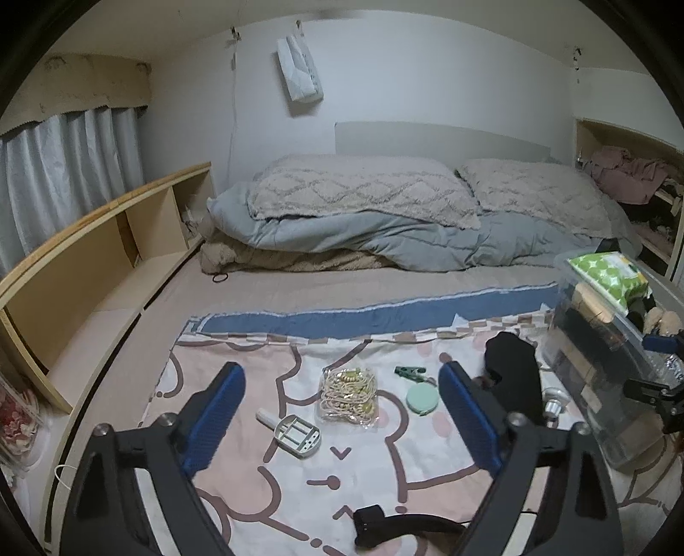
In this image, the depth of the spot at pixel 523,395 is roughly 11.1 inches.
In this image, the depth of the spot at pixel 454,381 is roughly 3.7 inches.
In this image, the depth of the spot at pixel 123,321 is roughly 19.7 inches.
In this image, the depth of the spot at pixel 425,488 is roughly 9.6 inches.
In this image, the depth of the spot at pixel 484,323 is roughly 18.0 inches.
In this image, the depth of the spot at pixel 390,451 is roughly 11.9 inches.
